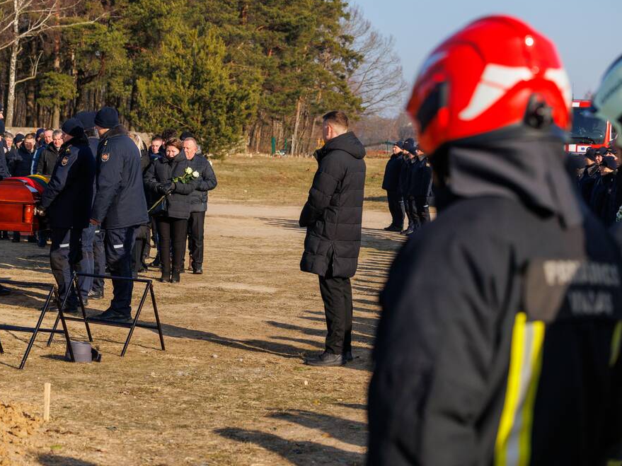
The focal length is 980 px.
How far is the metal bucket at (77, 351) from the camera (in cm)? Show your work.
Endpoints: (66, 353), (92, 353)
Real span ≈ 21.0 cm
Span in the image = 92 − 66 = 26 px
Depth = focal length × real span / span in the image = 980 × 21.0 / 26 = 791.5 cm
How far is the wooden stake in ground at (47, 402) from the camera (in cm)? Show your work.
Endpoints: (47, 382), (46, 421)
Real span ≈ 25.1 cm
Span in the image = √((47 − 46)² + (421 − 382)²) = 39 px
Depth = focal length × real span / span in the image = 980 × 25.1 / 39 = 630.7 cm
